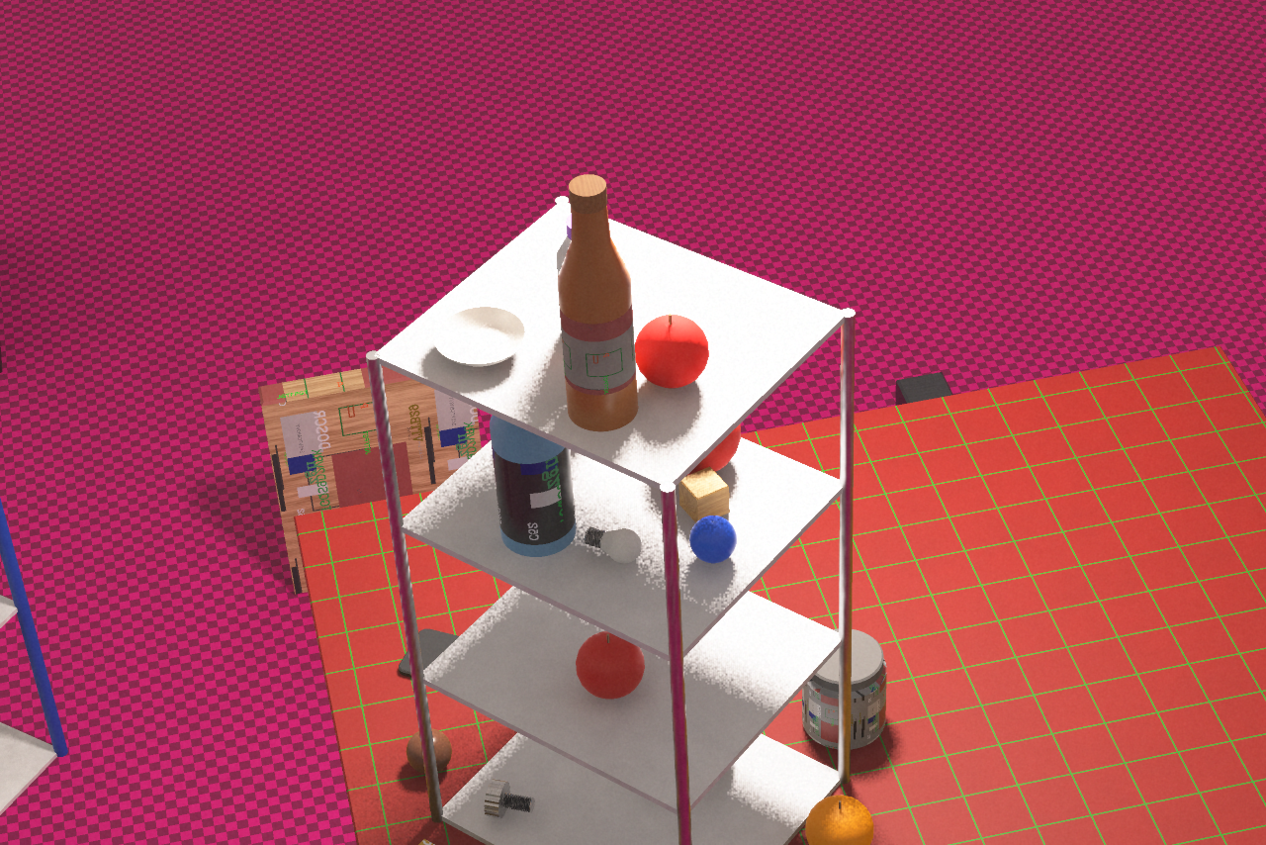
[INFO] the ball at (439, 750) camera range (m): 2.74
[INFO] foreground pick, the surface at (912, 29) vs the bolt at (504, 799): bolt at (504, 799)
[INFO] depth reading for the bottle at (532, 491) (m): 2.36
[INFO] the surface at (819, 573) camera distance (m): 2.97
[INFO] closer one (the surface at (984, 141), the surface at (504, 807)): surface at (504, 807)
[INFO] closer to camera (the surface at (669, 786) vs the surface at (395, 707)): surface at (669, 786)
